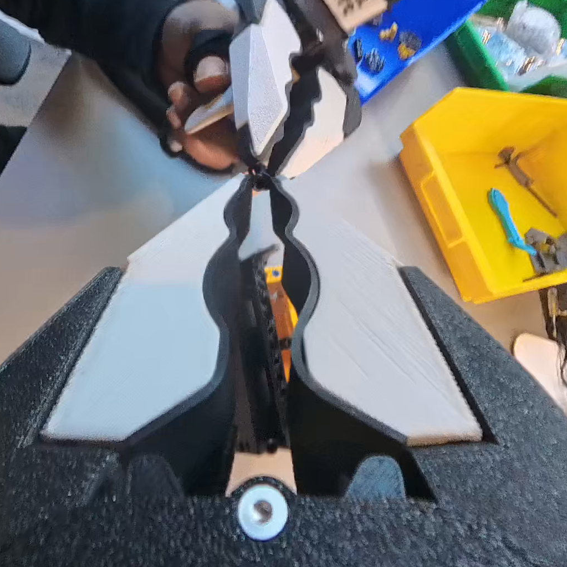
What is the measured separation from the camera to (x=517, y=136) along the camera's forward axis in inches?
23.66

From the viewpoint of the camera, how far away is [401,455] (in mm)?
67

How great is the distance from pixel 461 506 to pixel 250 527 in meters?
0.027

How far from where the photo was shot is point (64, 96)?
34.9 cm

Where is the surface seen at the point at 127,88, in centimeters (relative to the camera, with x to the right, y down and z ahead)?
(-13.9, -17.6, 37.2)

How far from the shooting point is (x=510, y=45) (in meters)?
0.646

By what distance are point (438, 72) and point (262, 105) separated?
0.599 meters

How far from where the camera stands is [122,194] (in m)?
0.349

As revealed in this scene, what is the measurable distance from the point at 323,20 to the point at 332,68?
3.4 centimetres

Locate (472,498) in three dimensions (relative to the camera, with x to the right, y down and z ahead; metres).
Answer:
(0.024, 0.026, 0.062)

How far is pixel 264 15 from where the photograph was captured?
17.6 centimetres

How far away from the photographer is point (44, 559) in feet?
0.169

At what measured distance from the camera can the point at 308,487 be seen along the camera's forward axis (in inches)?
13.03

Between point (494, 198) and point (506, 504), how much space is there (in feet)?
1.891

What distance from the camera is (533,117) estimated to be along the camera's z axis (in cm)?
56.4

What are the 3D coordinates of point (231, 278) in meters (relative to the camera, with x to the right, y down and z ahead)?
(-0.012, -0.002, 0.104)
